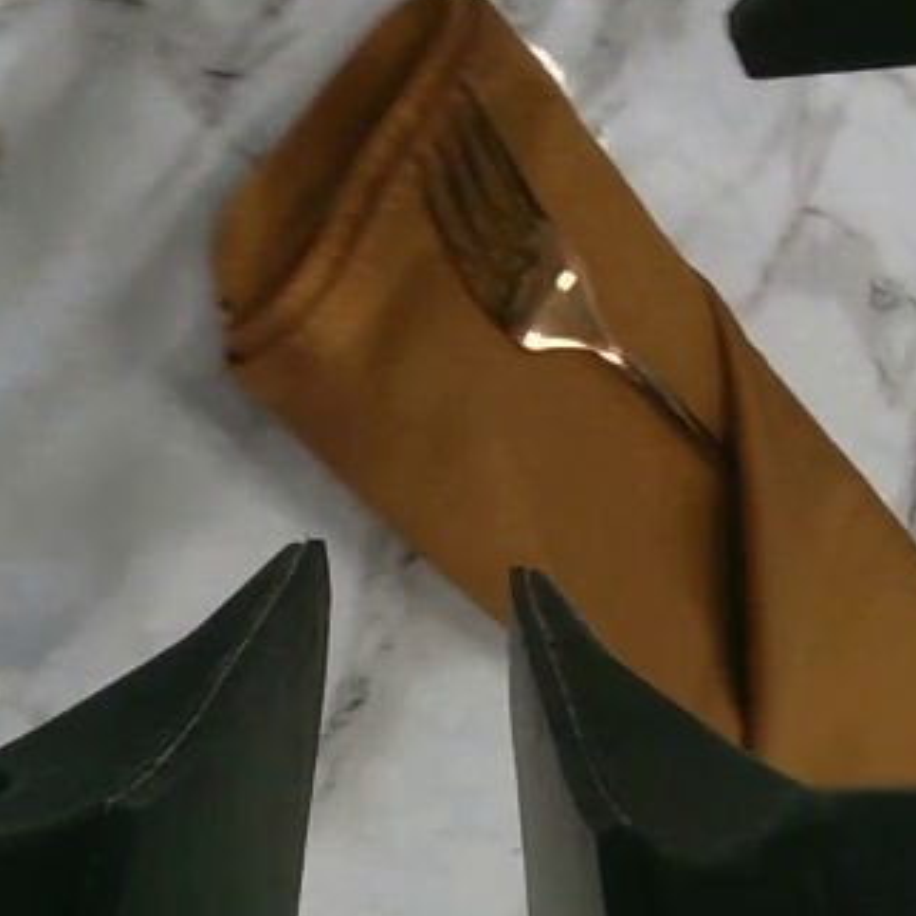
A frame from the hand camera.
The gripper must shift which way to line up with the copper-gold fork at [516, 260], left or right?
Looks like right.
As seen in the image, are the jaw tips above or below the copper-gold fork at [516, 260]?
In the image, the jaw tips are below the copper-gold fork at [516, 260].
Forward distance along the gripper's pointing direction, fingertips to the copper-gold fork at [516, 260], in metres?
It's 0.081 m.
